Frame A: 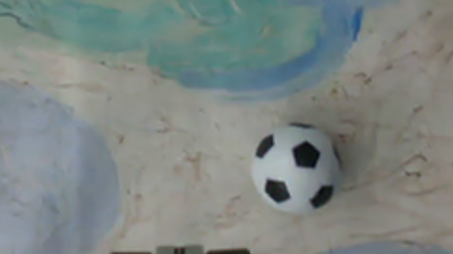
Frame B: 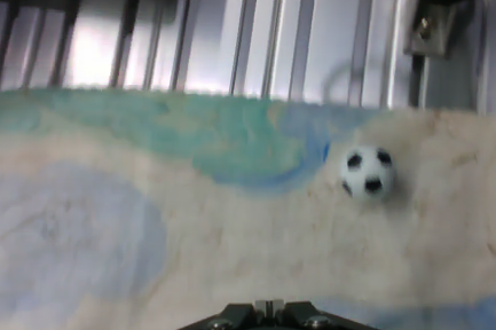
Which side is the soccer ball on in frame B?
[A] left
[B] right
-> [B]
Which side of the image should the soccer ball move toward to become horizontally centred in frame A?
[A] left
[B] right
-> [A]
